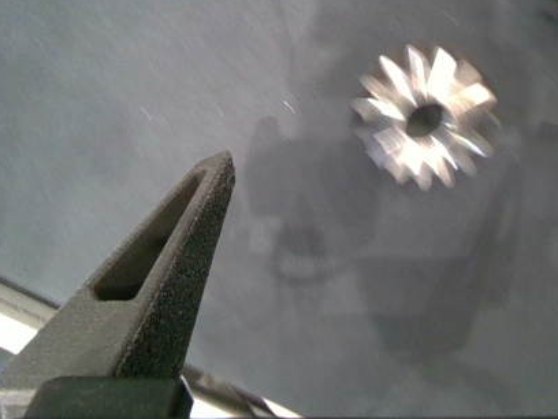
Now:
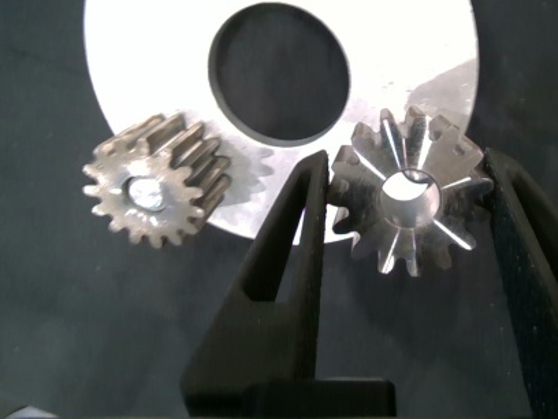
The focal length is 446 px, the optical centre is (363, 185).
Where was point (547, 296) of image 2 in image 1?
on the gripper
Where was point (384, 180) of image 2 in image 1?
moved
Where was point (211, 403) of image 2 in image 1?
on the gripper
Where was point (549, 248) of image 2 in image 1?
on the gripper
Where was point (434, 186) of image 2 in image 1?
moved
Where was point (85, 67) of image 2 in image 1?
out of view
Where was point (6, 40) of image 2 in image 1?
out of view
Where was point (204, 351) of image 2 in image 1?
on the gripper
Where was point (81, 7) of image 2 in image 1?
out of view
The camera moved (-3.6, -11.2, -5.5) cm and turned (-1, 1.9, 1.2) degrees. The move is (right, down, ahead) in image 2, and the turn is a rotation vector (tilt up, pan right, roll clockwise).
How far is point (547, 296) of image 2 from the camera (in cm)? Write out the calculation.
Match in image 1: it moves with the camera, so can't triangulate
Depth by eye ≈ 7.7 cm
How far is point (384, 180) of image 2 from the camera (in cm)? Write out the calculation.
Match in image 1: it moved, so can't triangulate
Depth by eye ≈ 10.6 cm
